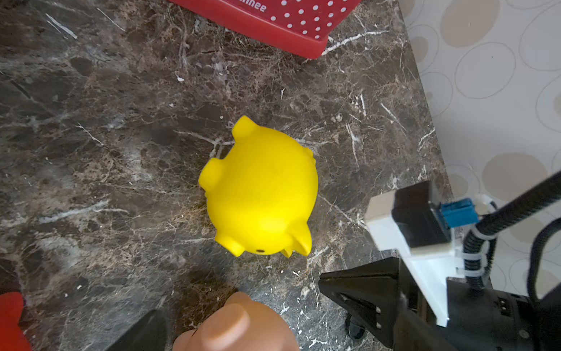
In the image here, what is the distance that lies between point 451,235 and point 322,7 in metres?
0.266

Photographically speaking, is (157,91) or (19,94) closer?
(19,94)

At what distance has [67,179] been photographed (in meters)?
0.207

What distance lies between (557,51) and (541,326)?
54.3 cm

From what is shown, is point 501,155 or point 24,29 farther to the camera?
point 501,155

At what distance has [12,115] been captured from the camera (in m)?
0.197

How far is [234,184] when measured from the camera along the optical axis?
0.211 meters

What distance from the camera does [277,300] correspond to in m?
0.290

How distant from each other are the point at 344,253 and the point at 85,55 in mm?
374

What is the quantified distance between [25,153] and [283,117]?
26.3 centimetres

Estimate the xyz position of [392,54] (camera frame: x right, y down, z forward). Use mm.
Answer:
(235, -237, 524)

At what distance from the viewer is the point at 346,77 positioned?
43.1 cm

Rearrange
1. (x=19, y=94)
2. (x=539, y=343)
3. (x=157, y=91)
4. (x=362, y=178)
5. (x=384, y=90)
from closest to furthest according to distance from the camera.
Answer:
(x=539, y=343), (x=19, y=94), (x=157, y=91), (x=362, y=178), (x=384, y=90)

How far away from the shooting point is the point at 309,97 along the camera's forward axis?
37.6 cm

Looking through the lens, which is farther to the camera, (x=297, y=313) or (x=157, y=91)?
(x=297, y=313)

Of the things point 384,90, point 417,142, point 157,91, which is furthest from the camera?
point 417,142

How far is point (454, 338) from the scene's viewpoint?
17.3 cm

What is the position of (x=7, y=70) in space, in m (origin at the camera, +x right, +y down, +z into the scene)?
(-0.223, -0.080, 0.200)

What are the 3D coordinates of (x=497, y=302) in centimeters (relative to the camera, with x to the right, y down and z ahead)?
(16.0, 8.8, 17.6)

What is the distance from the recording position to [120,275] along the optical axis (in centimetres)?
21.4

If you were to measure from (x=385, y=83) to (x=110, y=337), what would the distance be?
547mm

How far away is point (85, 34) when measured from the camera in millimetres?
234

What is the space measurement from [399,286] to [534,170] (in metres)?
0.535
